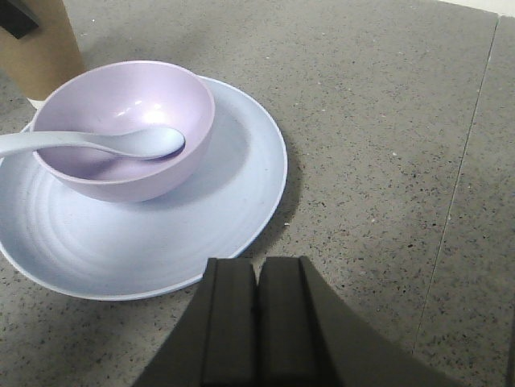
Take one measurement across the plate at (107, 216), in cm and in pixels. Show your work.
True size ≈ 20.9 cm
Endpoints: (6, 258), (284, 145)
Apparent size = √((284 - 6)² + (258 - 145)²) = 300 px
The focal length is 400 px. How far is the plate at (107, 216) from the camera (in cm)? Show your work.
Distance = focal length × true size / apparent size = 400 × 20.9 / 300 = 27.9 cm
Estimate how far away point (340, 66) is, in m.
0.440
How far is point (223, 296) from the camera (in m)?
0.091
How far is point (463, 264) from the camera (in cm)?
28.9
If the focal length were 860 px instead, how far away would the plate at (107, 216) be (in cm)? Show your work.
Distance = focal length × true size / apparent size = 860 × 20.9 / 300 = 59.9 cm
